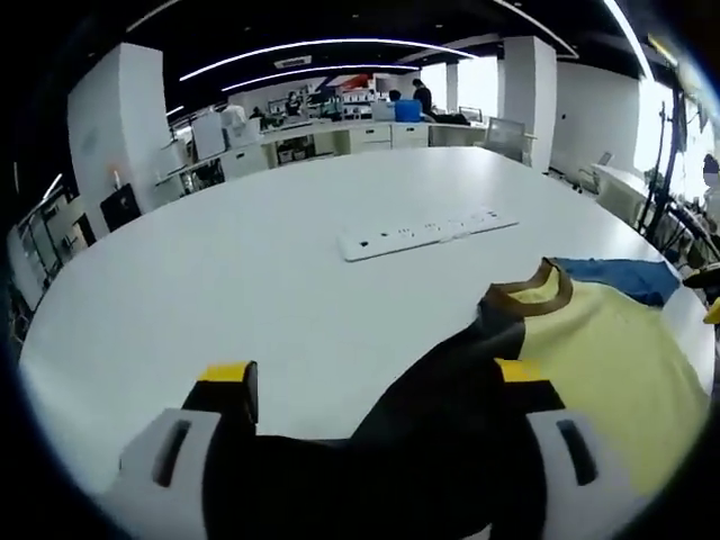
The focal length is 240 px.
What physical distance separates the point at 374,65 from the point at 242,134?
17.386ft

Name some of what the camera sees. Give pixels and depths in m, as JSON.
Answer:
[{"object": "brown collar", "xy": [529, 295], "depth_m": 0.215}, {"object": "chair", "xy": [506, 135], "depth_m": 2.069}, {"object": "white power strip", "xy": [428, 231], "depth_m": 0.338}, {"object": "black sleeve", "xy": [450, 416], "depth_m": 0.133}]

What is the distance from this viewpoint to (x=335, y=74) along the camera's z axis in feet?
15.233

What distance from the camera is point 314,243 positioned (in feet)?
1.087

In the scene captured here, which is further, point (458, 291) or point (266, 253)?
point (266, 253)

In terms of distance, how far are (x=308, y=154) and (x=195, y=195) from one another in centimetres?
395.4

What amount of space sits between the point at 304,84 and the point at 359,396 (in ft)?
21.926

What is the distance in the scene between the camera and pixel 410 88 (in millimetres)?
4952

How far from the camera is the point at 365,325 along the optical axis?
21.4cm

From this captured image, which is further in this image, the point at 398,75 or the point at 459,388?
the point at 398,75

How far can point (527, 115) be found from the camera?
8.927 feet

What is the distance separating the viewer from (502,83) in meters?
3.141

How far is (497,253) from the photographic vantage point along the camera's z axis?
0.288 metres

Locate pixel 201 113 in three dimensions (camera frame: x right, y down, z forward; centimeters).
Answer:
(-153.1, -138.6, 140.4)

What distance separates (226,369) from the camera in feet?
0.279

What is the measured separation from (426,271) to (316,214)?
0.234 metres

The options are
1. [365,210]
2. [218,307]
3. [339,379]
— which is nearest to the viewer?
[339,379]

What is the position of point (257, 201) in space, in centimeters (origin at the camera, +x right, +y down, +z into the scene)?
(-26.7, -15.0, 50.0)
